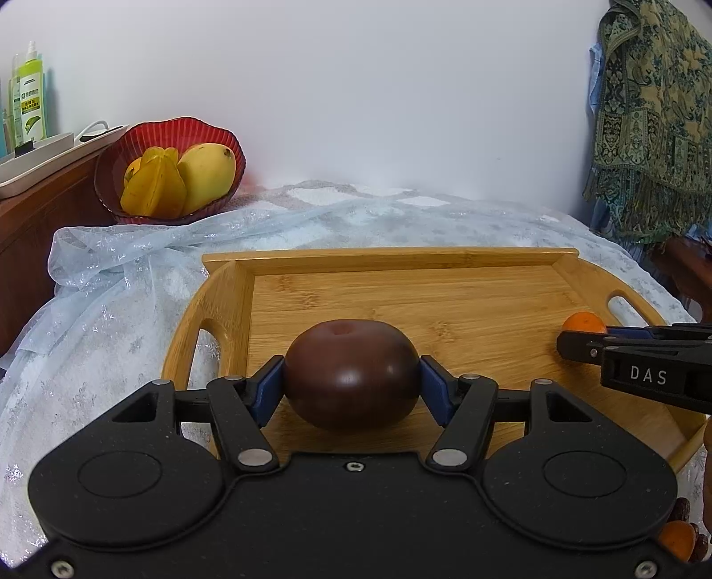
Query: Quick one: depth of the spot at [257, 144]? Tell me briefly.
Result: The z-distance from the camera to the spot at [257, 144] is 20.7 in.
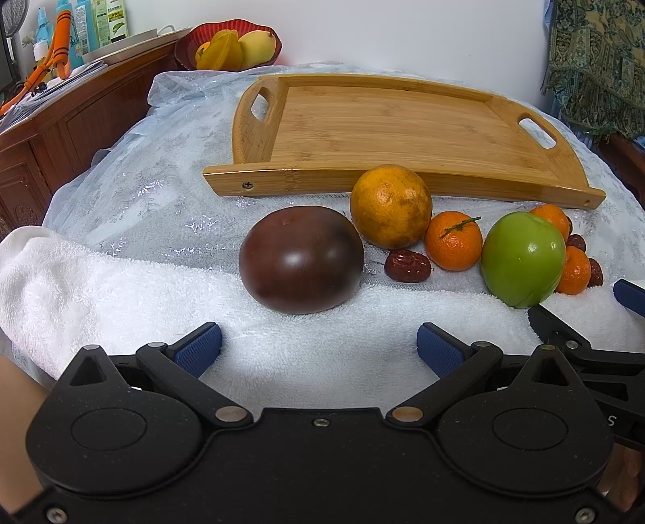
Query: Quick one: depth of the spot at [172, 387]? Tell me briefly.
Result: The z-distance from the camera to the spot at [172, 387] is 2.7 in.
